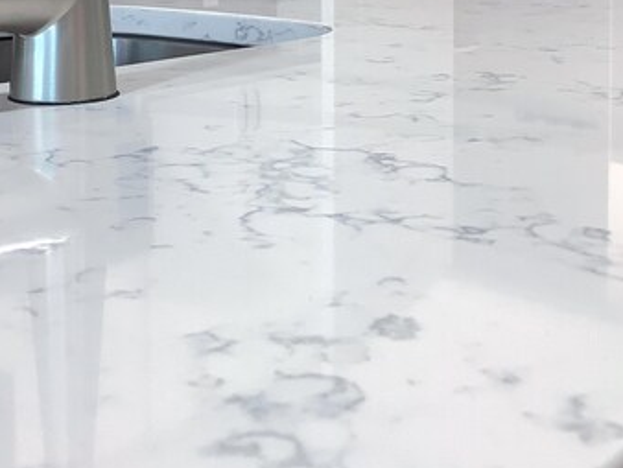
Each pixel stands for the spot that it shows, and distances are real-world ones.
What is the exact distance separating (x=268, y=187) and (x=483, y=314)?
7.9 inches

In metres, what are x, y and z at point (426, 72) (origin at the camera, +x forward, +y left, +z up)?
(0.92, -0.08, 0.12)

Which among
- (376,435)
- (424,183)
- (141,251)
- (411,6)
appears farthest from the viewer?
(411,6)

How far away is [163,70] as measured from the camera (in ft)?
3.11

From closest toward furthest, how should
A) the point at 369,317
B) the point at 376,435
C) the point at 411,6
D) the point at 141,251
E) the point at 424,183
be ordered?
1. the point at 376,435
2. the point at 369,317
3. the point at 141,251
4. the point at 424,183
5. the point at 411,6

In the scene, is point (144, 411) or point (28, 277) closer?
point (144, 411)

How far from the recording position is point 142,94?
2.78 feet

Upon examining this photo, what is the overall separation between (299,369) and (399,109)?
43 centimetres

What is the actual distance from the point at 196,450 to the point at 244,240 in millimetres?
194

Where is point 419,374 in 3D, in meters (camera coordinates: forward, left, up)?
(0.37, -0.03, -0.04)

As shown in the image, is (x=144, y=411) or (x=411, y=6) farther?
(x=411, y=6)

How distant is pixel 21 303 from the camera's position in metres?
0.43

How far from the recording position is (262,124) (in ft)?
2.46

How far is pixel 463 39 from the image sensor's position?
1105 millimetres

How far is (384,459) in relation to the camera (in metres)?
0.32

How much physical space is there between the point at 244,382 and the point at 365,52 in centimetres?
70

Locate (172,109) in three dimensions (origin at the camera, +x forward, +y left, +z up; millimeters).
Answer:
(799, 88, 79)

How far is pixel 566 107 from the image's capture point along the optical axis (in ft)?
2.54

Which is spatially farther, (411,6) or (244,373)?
(411,6)

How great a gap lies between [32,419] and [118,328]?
73 mm

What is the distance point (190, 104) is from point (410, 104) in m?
0.14

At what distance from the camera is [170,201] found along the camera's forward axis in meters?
0.57

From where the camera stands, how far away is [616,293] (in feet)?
1.42
